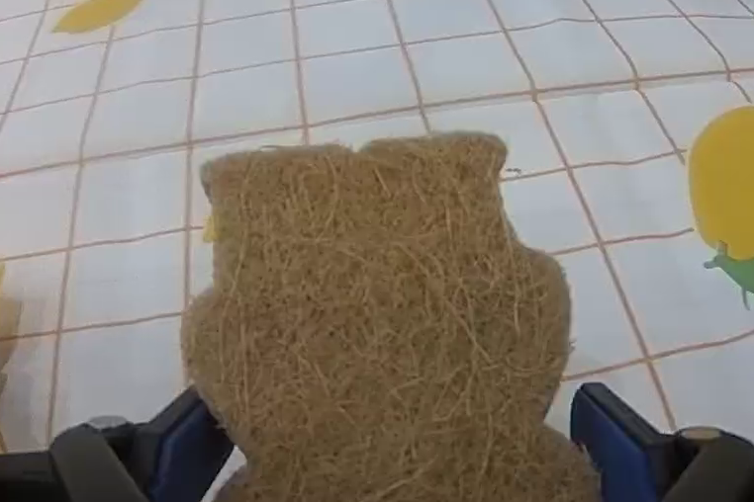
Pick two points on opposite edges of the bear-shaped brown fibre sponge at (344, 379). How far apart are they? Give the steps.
True size ≈ 6.1 cm
Opposite edges: (196, 390), (567, 363)
Size in pixels = √((567 - 196)² + (390 - 363)²) = 372 px
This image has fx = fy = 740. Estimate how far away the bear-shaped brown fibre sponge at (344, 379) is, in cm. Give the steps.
Distance = focal length · true size / size in pixels = 740 · 6.1 / 372 = 12.1 cm
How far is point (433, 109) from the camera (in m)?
0.305
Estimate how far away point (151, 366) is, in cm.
22.7
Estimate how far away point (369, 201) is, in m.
0.130
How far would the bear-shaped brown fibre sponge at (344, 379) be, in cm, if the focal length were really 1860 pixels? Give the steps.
Distance = focal length · true size / size in pixels = 1860 · 6.1 / 372 = 30.5 cm
